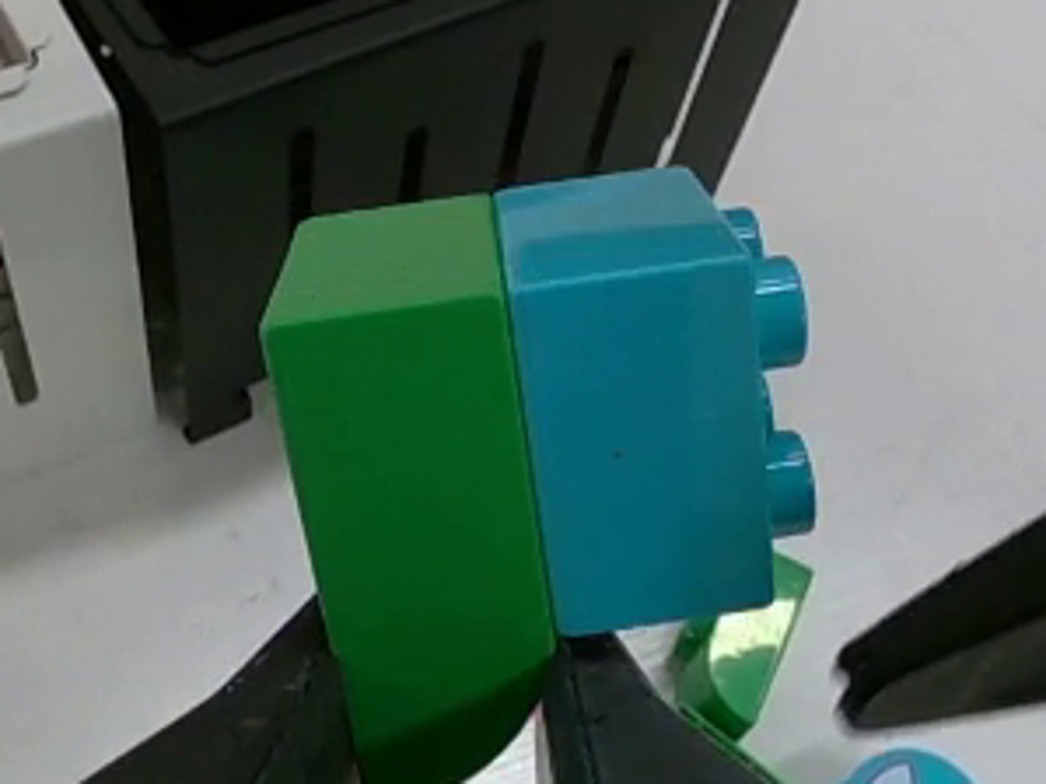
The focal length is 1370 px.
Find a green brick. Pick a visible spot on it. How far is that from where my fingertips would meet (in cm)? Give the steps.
Where the fingertips would meet: pixel (449, 617), depth ≈ 14.9 cm
Green brick: pixel (390, 309), depth ≈ 10.5 cm
Ahead = object depth - fingertip depth = 10.5 - 14.9 = -4.4 cm
Right of the fingertips ≈ -0.3 cm
Down from the fingertips ≈ -2.8 cm
Straight-line distance = sqrt(ahead^2 + right^2 + down^2) = sqrt((-4.4)^2 + (-0.3)^2 + (-2.8)^2) = 5.2 cm
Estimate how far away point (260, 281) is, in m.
0.335
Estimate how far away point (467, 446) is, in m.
0.110
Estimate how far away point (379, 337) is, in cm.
10.6
